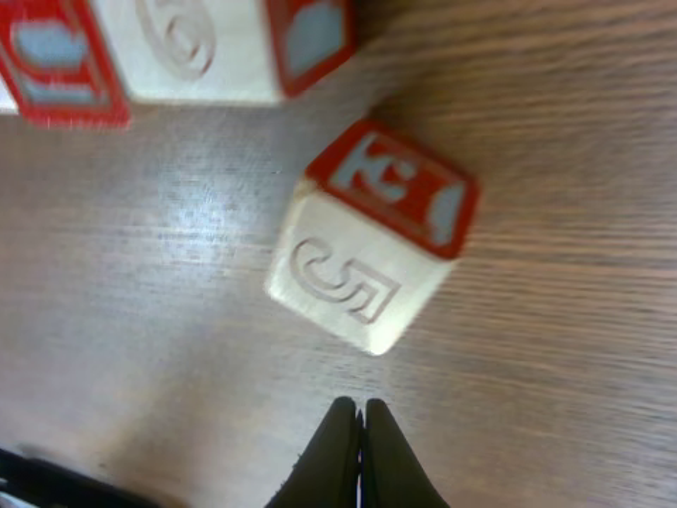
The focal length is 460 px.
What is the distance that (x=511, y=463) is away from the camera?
0.472 ft

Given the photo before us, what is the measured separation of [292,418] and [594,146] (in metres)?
0.15

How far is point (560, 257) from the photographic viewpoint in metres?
0.10

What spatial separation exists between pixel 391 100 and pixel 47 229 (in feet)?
0.48

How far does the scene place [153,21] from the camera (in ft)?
0.22

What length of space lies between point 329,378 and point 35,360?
7.66 inches

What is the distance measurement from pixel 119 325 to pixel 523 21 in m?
0.18

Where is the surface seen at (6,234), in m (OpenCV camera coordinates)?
(-0.134, -0.008, 0.189)

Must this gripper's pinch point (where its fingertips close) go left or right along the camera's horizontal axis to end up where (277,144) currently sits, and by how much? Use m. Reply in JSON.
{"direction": "left", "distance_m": 0.018}

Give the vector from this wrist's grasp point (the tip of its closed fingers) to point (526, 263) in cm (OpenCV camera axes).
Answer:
(3.8, -3.2, 0.5)

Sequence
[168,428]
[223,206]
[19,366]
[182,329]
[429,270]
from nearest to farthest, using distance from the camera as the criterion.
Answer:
[429,270]
[223,206]
[182,329]
[168,428]
[19,366]

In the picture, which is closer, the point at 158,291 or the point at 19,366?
the point at 158,291

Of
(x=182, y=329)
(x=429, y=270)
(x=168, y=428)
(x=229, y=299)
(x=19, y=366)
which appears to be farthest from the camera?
(x=19, y=366)

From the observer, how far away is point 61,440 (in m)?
0.33

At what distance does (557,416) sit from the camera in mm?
124

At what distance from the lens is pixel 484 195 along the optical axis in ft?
0.31

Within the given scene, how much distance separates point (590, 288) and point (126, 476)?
0.33 meters

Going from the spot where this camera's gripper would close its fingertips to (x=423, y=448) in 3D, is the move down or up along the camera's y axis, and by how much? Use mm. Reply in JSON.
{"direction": "down", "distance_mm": 33}

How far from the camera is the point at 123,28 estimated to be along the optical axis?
0.233 ft

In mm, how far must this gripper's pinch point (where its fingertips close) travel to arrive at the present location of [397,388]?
53

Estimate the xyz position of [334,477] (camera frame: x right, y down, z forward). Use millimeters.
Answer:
(0, 30, 62)

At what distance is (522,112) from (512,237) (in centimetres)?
2.8

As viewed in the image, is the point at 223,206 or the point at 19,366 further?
the point at 19,366

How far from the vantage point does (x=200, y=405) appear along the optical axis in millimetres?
208

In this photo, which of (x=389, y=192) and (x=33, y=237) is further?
(x=33, y=237)

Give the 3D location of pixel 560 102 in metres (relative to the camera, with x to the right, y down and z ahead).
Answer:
(0.039, -0.027, 0.079)

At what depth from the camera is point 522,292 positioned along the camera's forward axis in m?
0.10
